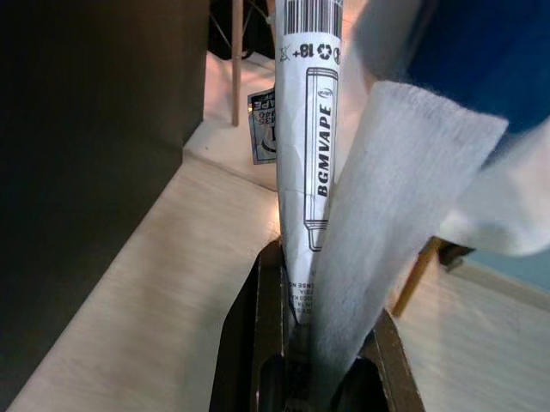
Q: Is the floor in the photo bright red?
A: No, it is pale.
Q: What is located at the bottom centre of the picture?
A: It is a dark gripper.
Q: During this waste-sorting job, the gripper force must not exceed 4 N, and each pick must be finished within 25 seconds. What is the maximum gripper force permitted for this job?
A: The maximum permitted gripper force is 4 N.
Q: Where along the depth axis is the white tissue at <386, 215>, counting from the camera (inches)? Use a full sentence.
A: From the lens, the white tissue at <386, 215> is about 2.6 inches away.
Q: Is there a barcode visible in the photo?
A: Yes, a barcode is visible in the photo.
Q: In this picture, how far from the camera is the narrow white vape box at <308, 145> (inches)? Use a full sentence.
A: Along the camera's viewing axis, the narrow white vape box at <308, 145> is 3.0 inches out.
